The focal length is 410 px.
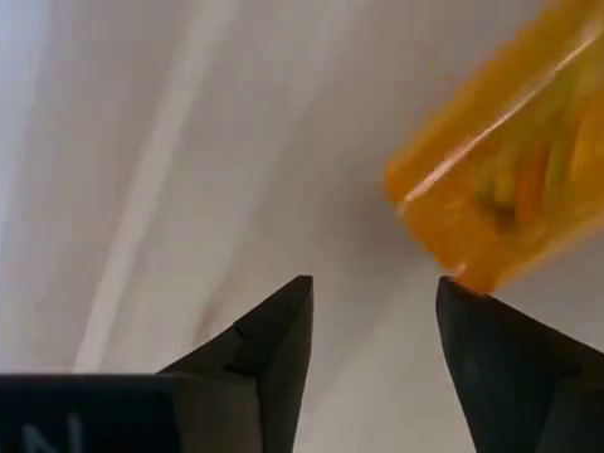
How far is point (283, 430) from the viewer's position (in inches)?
3.38

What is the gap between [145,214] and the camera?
0.474 feet

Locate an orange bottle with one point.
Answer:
[579,132]

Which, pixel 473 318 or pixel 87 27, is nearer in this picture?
pixel 473 318

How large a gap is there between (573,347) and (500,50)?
0.236 ft

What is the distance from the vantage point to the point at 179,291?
14.7cm

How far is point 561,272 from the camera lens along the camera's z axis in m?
0.103

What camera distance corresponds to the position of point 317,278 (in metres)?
0.128

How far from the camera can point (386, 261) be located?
119 mm

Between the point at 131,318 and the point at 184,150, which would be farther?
the point at 131,318

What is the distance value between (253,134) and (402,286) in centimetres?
6.4

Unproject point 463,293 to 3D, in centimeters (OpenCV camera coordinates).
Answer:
(3.7, 1.6, 9.1)

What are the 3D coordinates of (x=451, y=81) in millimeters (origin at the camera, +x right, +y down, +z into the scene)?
(39, -38, 103)

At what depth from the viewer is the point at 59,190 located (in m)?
0.155

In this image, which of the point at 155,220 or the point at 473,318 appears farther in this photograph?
the point at 155,220

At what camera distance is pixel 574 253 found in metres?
0.101

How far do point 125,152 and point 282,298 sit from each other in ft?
0.276

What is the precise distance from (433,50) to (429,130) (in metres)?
0.020
